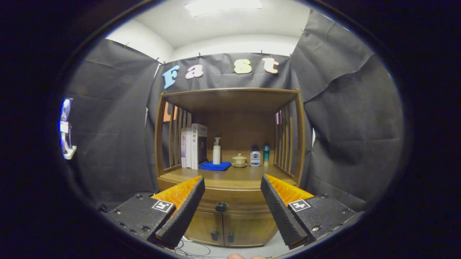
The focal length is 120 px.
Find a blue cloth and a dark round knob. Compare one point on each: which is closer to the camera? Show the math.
Blue cloth: at (207, 166), depth: about 57.6 cm
Dark round knob: at (220, 208), depth: about 32.4 cm
Comparison: 32.4 < 57.6
Closer: dark round knob
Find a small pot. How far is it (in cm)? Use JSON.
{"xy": [239, 159], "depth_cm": 61.8}
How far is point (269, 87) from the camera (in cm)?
113.2
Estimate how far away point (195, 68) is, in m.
1.185
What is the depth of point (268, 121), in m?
0.698
